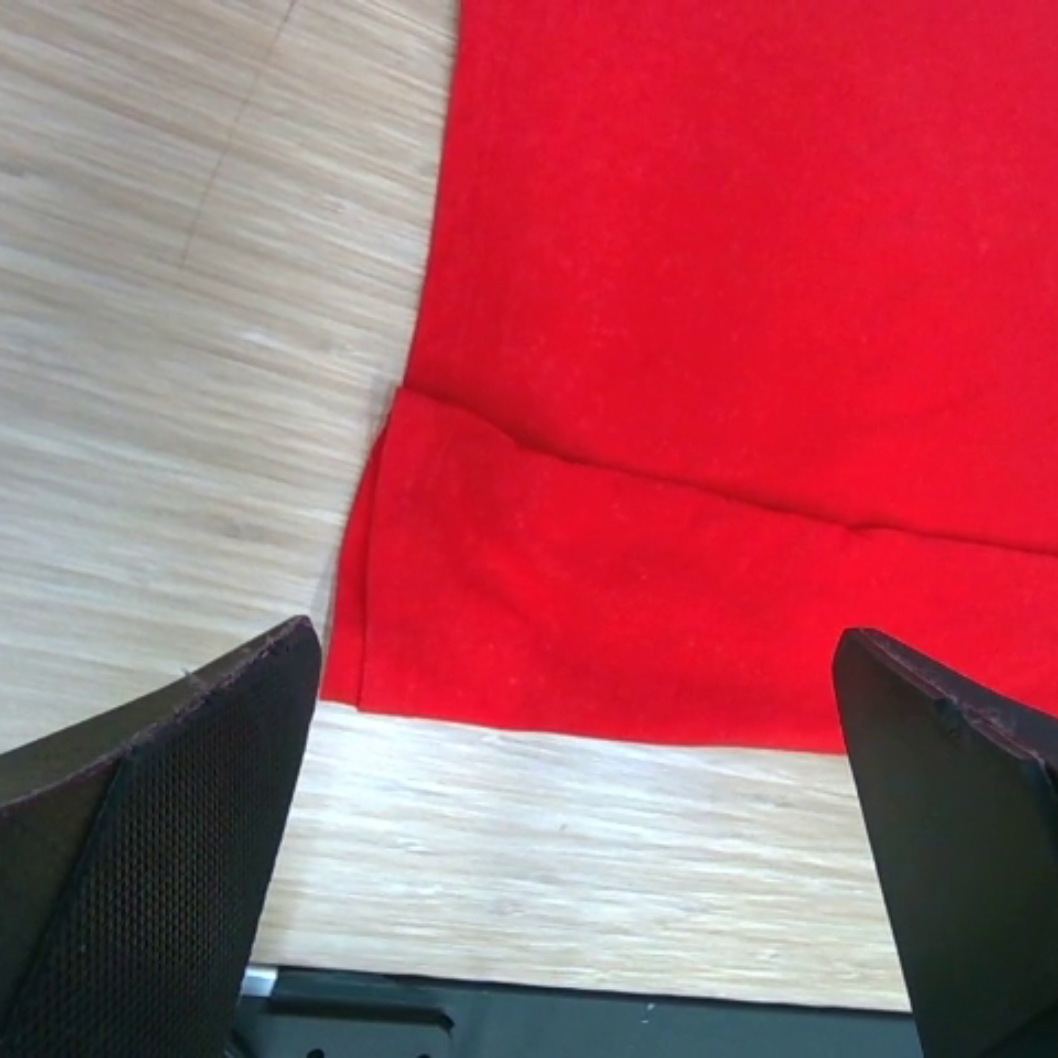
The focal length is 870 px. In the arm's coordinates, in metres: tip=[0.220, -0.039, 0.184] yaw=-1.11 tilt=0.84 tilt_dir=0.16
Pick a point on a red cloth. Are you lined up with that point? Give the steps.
Red cloth: at (838, 318)
Where the gripper would land if lowered vertically: (438, 543)
Offset right in the picture ≈ 0.163 m
Offset up in the picture ≈ 0.087 m
Picture right, in the arm's axes = (cos(yaw), sin(yaw)) = (cos(-1.11), sin(-1.11)) = (0.445, -0.896)
Picture up, in the arm's axes = (-sin(yaw), cos(yaw)) = (0.896, 0.445)
Move = offset right × picture right + offset up × picture up = 0.163 × (0.445, -0.896) + 0.087 × (0.896, 0.445) = (0.150, -0.107) m
Target = tip + move = (0.220, -0.039) + (0.150, -0.107) = (0.370, -0.146) m
Length of the move = √(0.150² + (-0.107)²) = 0.184 m
Lined up (within 0.02 m)? 0.184 ≥ 0.02, so no
